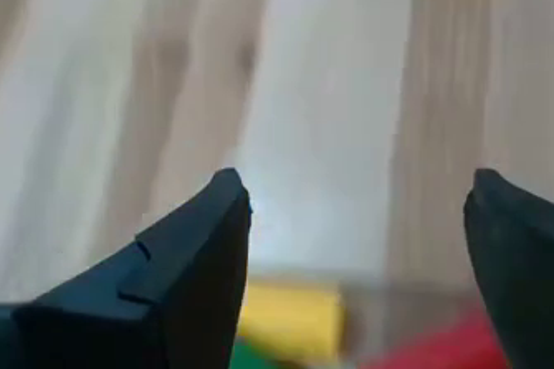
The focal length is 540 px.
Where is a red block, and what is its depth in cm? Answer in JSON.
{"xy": [450, 358], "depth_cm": 22.9}
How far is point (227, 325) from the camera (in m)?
0.088
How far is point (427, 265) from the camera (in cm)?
26.8
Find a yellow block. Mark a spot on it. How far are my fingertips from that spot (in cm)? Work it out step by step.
Where the fingertips would meet: pixel (355, 199), depth ≈ 11.0 cm
Yellow block: pixel (293, 320), depth ≈ 24.2 cm
Forward = object depth - fingertip depth = 24.2 - 11.0 = 13.2 cm
Right of the fingertips ≈ -1.6 cm
Down from the fingertips ≈ 7.8 cm
Distance = sqrt(forward^2 + right^2 + down^2) = sqrt(13.2^2 + (-1.6)^2 + 7.8^2) = 15.4 cm
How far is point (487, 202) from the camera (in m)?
0.093
